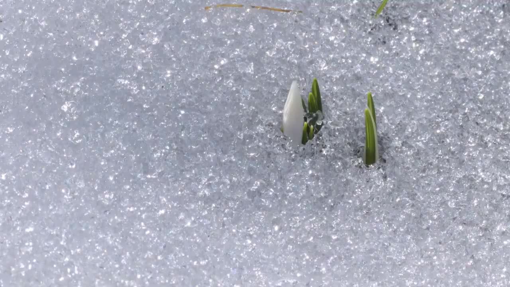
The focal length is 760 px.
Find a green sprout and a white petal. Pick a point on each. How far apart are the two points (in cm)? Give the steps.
Green sprout: at (370, 133), depth ≈ 32.6 cm
White petal: at (293, 114), depth ≈ 32.8 cm
Difference across the image ≈ 3.4 cm
Depth difference = 32.8 - 32.6 = 0.2 cm
Straight-line distance = √(difference across the image² + depth difference²) = √(3.4² + 0.2²) = 3.4 cm
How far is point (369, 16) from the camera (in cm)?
37.2
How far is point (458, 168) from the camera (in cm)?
33.9
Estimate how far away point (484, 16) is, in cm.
37.1
